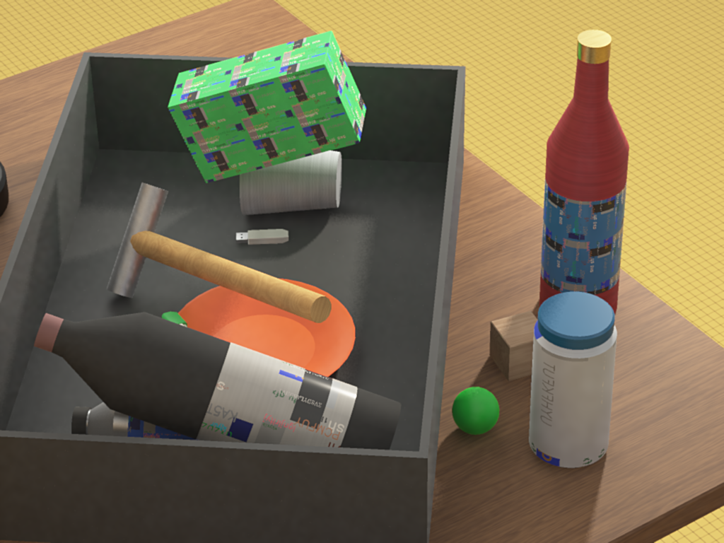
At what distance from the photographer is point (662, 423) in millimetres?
1944

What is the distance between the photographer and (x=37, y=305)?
6.715 ft

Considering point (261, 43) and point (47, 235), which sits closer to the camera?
point (47, 235)

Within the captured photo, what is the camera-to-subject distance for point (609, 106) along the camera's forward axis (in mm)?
1938

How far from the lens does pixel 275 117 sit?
207.4 centimetres

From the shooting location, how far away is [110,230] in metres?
2.19

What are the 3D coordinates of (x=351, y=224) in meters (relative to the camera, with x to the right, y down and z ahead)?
(-0.011, -0.048, 2.190)

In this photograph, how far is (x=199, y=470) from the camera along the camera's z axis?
1.77 metres

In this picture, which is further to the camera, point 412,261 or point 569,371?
point 412,261

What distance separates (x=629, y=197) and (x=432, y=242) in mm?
1434

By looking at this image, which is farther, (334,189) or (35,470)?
(334,189)

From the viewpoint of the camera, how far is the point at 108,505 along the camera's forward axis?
1.80 meters

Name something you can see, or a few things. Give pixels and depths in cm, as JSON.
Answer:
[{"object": "ball", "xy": [475, 411], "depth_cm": 190.8}, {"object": "bottle", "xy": [585, 184], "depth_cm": 195.3}]

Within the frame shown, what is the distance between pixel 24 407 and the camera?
6.460 feet

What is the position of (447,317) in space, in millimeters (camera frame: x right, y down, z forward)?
(80, 44, 2013)

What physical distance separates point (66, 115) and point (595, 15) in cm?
203.2

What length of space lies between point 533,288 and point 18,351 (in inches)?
19.90

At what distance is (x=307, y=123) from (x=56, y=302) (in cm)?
30.2
